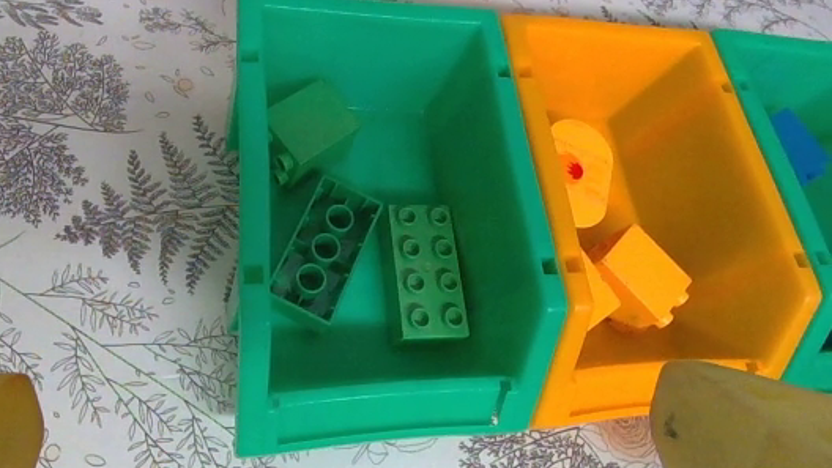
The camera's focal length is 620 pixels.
Which way the orange bin seen at (690, 177) moves to reach the green lego seen at (427, 298), left or right in the image: left.
Horizontal move in the image needed to bring the green brick seen at (339, 216) to the orange bin seen at (690, 177): right.
Since the green brick seen at (339, 216) won't move, the yellow brick seen at (648, 282) must go to the left in the image to meet it.
The answer for where the orange bin seen at (690, 177) is vertically in the image relative to the yellow brick seen at (648, 282) is up.
